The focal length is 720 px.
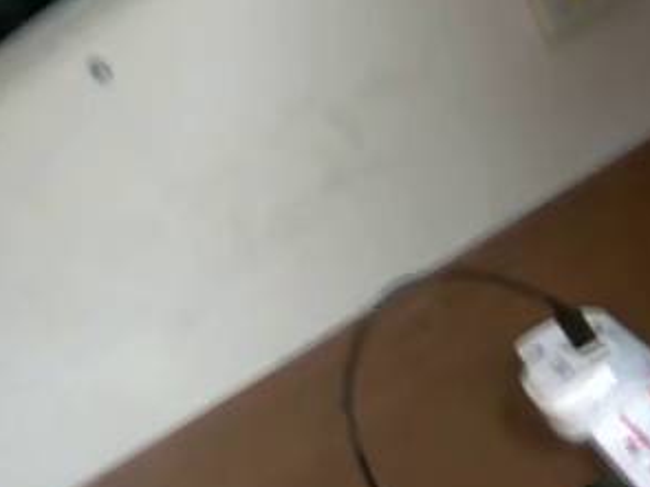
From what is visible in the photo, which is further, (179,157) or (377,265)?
(377,265)

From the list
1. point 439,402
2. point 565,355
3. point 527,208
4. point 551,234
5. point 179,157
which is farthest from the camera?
point 527,208

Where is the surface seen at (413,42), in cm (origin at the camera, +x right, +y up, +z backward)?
(7.4, 17.4, -63.4)

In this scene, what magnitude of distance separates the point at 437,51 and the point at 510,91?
0.080 meters

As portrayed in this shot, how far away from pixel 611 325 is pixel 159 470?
41.9cm

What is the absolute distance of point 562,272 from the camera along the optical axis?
0.620 meters

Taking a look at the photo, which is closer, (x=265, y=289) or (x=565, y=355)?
(x=565, y=355)

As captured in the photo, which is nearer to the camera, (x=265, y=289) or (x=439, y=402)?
(x=439, y=402)

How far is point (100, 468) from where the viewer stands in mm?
716

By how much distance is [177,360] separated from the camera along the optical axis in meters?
0.692

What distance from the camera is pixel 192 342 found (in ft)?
2.261

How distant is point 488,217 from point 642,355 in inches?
11.37

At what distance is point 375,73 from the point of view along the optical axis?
2.085ft

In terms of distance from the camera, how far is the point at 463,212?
0.705m

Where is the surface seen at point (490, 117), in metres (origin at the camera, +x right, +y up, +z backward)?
(0.148, 0.114, -0.676)

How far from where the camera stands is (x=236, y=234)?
0.660 m

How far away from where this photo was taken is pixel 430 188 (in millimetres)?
688

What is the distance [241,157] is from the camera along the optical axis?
0.635 m

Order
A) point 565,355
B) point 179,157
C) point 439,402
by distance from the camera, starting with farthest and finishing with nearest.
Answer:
1. point 179,157
2. point 439,402
3. point 565,355

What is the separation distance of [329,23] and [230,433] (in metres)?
0.380

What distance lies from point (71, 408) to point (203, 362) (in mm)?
140

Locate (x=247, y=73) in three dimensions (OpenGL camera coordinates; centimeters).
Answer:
(-6.7, 14.5, -60.9)

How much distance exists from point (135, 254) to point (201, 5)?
227mm
